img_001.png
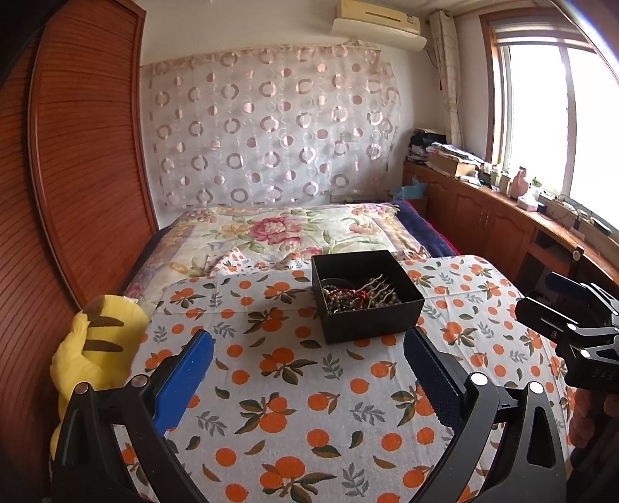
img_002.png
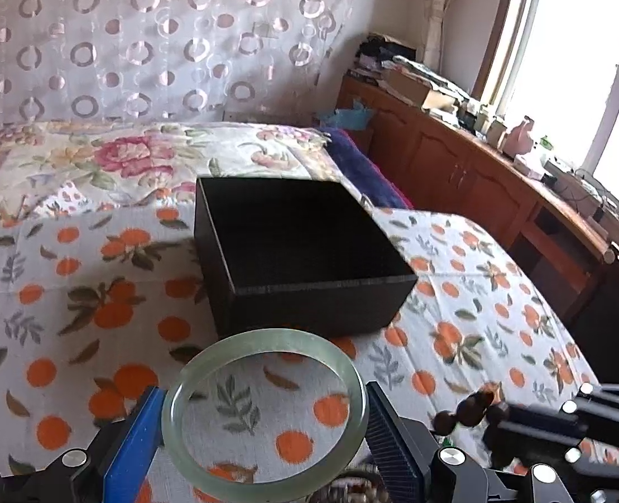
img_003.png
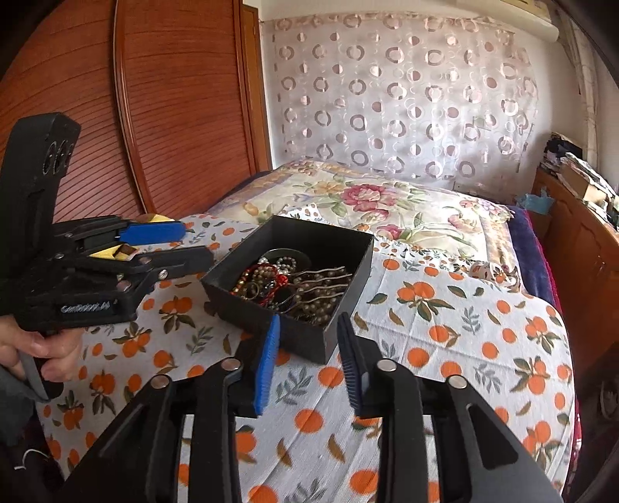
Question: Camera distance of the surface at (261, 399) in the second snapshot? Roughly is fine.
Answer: 0.19 m

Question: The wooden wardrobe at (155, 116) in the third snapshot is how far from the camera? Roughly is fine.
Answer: 0.67 m

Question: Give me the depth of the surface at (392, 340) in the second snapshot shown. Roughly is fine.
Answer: 0.25 m

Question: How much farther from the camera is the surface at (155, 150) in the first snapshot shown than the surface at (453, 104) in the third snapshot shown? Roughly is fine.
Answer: 0.39 m

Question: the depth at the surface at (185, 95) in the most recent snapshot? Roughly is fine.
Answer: 0.75 m

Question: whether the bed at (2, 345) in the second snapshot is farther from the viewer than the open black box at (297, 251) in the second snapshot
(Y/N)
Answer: N

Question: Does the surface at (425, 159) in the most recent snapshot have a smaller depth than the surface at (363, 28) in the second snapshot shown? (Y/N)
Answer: Y

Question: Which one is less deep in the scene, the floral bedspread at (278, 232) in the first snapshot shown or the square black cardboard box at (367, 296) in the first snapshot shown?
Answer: The square black cardboard box

